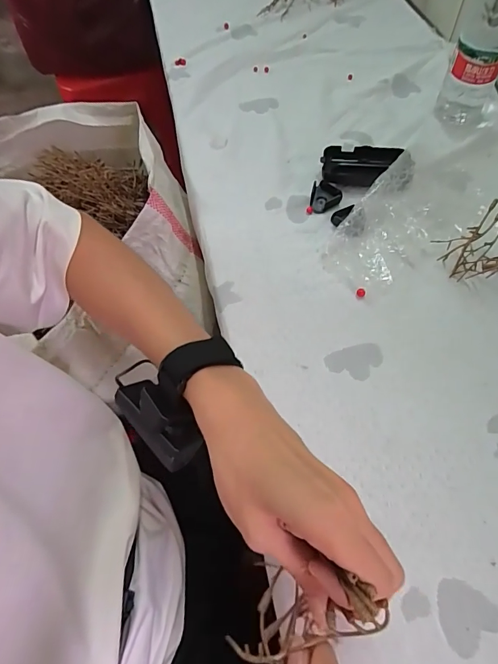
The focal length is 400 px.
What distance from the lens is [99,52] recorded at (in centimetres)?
107.4

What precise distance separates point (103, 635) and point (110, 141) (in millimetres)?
612

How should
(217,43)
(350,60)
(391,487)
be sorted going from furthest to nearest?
(217,43), (350,60), (391,487)

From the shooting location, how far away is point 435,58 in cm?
58.2

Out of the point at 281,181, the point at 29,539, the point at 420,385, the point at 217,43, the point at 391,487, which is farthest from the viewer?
the point at 217,43

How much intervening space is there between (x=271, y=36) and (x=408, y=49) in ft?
0.766

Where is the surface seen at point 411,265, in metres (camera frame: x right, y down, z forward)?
(0.185, -0.075, 0.424)

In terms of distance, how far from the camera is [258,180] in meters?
0.502

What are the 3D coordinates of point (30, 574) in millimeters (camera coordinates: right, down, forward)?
(-143, 161, 291)

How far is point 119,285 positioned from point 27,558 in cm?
19.6

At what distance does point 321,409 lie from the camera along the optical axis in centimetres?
36.4

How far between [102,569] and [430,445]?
298 mm

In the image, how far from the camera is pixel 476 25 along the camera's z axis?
443 millimetres

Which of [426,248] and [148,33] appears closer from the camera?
[426,248]

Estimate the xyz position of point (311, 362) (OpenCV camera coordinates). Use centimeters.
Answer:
(6.5, 2.8, 38.5)

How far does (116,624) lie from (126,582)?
31 mm

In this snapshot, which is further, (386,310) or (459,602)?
(386,310)

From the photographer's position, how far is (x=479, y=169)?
480 mm

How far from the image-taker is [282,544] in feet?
0.769

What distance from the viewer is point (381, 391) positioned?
1.212 feet

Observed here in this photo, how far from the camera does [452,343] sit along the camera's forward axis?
383 millimetres

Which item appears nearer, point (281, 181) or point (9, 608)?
point (9, 608)

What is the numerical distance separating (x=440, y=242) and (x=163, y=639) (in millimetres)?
491
